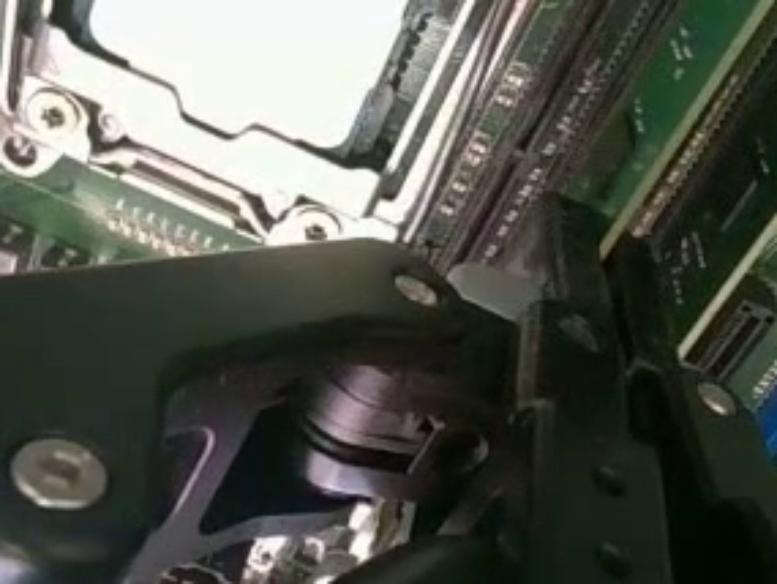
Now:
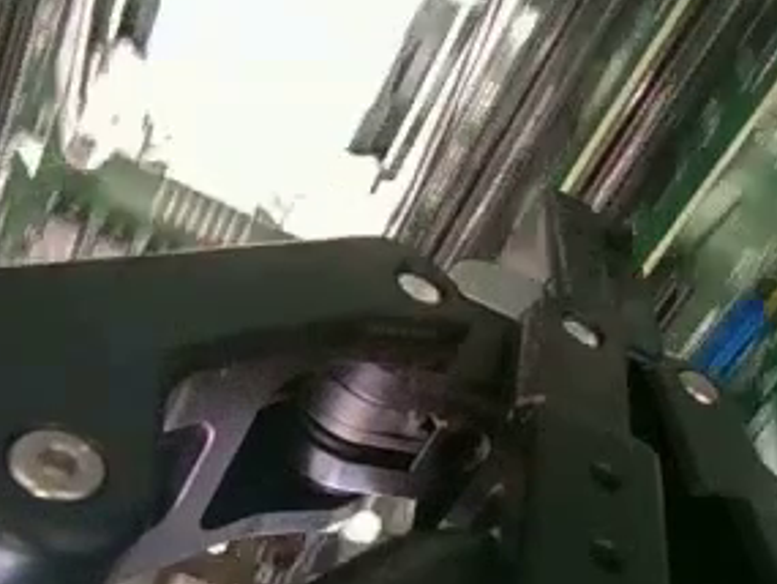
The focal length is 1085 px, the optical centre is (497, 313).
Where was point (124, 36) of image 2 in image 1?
[61, 13]
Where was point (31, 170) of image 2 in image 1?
out of view
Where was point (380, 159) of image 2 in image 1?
[382, 164]
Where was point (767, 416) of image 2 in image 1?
out of view
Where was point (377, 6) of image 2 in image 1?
out of view
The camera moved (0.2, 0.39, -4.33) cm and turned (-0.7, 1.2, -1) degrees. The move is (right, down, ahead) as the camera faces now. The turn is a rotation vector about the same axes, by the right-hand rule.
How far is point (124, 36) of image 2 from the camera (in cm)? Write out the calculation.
Same point in image 1: (61, 13)
Lens distortion: small
Corrected for the turn = (61, 13) rotated by (0.7, -1.2, 1) degrees = (38, -12)
Disparity in x = 38 − 124 = -86 px
Pixels from centre = 38 − 497 = -459 px
Depth = (focal length × move right − pixels from centre × move ahead) ÷ disparity = (1085 × 0.2 − (-459) × (-4.33)) ÷ (-86) = (217 − 1987.47) ÷ (-86) = -1770.47 ÷ (-86) = 20.6 cm
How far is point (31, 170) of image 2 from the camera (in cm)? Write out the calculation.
Same point in image 1: out of view, so can't triangulate
Estimated depth ≈ 22.9 cm
